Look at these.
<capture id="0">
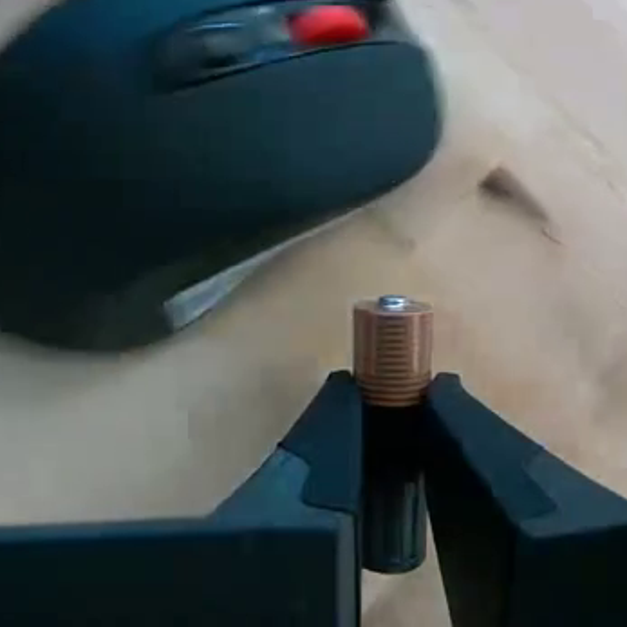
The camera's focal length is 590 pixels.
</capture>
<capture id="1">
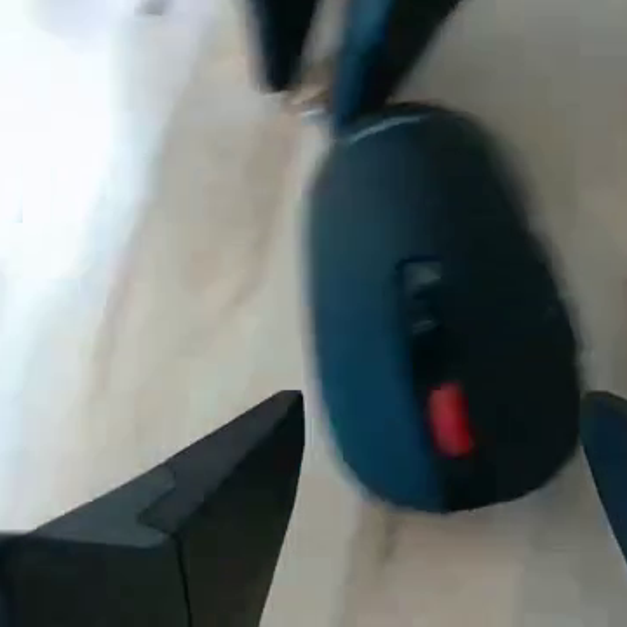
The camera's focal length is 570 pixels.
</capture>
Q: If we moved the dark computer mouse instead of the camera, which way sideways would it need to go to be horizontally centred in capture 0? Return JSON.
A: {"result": "right"}
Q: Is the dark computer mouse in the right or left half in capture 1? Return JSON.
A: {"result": "right"}
